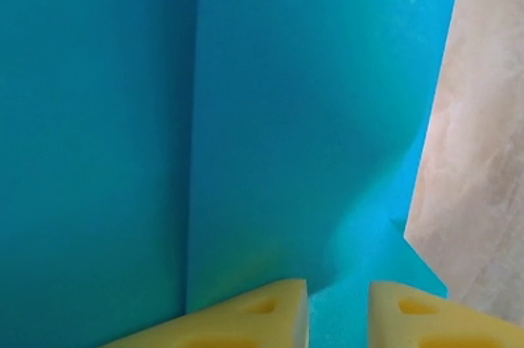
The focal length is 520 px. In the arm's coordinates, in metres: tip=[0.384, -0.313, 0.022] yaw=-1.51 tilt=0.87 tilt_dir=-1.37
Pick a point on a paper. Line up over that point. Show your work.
Paper: at (53, 125)
Where the gripper would land: (314, 290)
Offset right in the picture ≈ -0.039 m
Offset up in the picture ≈ 0.043 m
Picture right, in the arm's axes = (cos(yaw), sin(yaw)) = (cos(-1.51), sin(-1.51)) = (0.061, -0.998)
Picture up, in the arm's axes = (-sin(yaw), cos(yaw)) = (0.998, 0.061)
Move = offset right × picture right + offset up × picture up = -0.039 × (0.061, -0.998) + 0.043 × (0.998, 0.061) = (0.041, 0.042) m
Goal = tip + move = (0.384, -0.313) + (0.041, 0.042) = (0.425, -0.271) m
Distance to move = √(0.041² + 0.042²) = 0.059 m
Lined up to begin with (within 0.02 m)? 0.059 ≥ 0.02, so no
